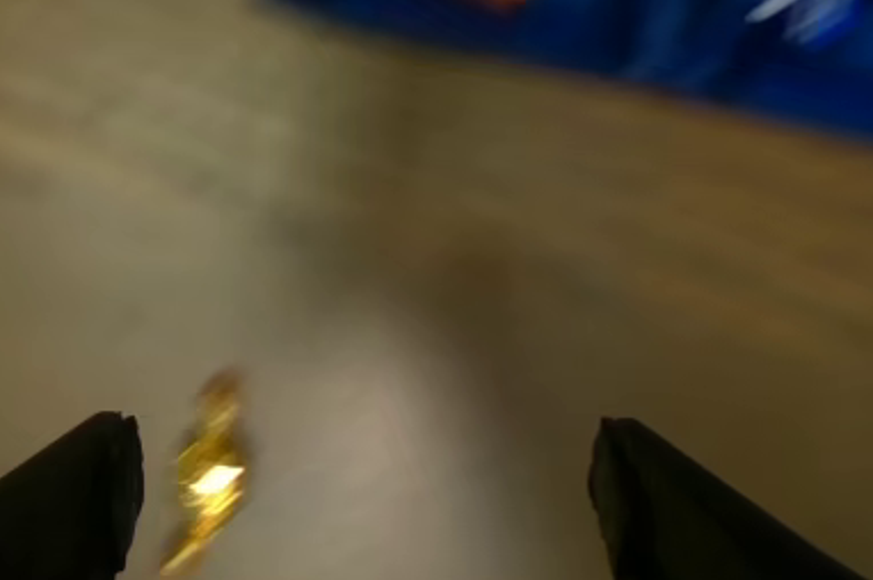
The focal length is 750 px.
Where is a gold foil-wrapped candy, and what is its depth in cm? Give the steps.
Position in the image: (213, 460)
Edge pixels: (178, 471), (245, 481)
Size in pixels = √((245 − 178)² + (481 − 471)²) = 68 px
Real size ≈ 2.0 cm
Distance from the camera = focal length × real size / size in pixels = 750 × 2.0 / 68 = 22.1 cm
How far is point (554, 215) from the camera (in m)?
0.219
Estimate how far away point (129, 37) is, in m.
0.217
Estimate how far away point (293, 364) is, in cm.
22.0
